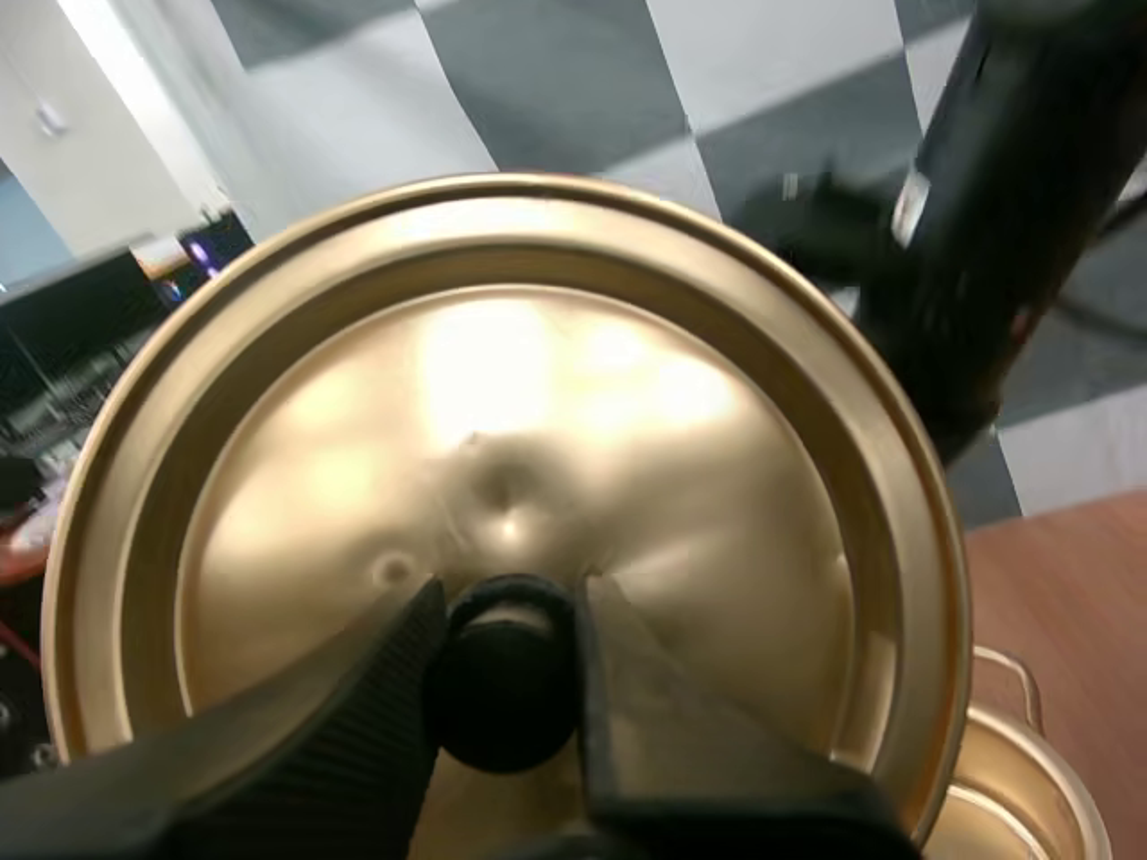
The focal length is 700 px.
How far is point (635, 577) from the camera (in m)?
0.143
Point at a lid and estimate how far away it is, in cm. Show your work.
Location: (463, 380)
Edge pixels: (88, 445), (957, 529)
Span in pixels = √((957 − 88)² + (529 − 445)²) = 873 px
True span ≈ 17.7 cm
Distance = focal length × true span / span in pixels = 700 × 17.7 / 873 = 14.2 cm
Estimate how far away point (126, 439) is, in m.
0.141
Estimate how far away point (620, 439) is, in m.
0.147
